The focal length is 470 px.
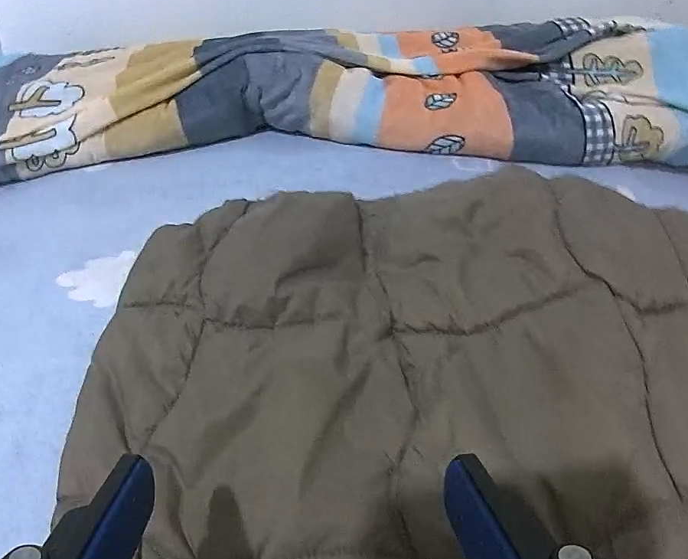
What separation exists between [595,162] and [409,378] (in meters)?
0.59

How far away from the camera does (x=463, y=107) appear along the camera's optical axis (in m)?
0.56

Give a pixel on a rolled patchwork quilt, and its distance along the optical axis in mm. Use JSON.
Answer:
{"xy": [304, 92], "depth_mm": 571}

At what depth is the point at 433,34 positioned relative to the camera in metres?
0.68

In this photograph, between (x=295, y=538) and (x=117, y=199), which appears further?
(x=117, y=199)

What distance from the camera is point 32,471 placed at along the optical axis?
21.6cm

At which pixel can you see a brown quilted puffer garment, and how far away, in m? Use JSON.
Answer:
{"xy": [457, 406], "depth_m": 0.156}

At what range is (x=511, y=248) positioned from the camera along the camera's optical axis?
19.8cm

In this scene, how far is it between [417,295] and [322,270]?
0.04m

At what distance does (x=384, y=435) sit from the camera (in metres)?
0.15

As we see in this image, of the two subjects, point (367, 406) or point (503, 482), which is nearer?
point (503, 482)

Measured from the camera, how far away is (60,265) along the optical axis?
15.30 inches

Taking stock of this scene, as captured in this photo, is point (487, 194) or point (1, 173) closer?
point (487, 194)

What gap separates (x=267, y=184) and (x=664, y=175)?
0.61 meters

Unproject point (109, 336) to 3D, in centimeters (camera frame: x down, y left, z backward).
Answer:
(2.4, 10.5, -19.1)

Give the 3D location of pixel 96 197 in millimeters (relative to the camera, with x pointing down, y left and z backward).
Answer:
(-104, 290, -498)

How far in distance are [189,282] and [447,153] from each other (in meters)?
0.46

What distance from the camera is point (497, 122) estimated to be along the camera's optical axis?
0.56 metres

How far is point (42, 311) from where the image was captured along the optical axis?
1.094 feet
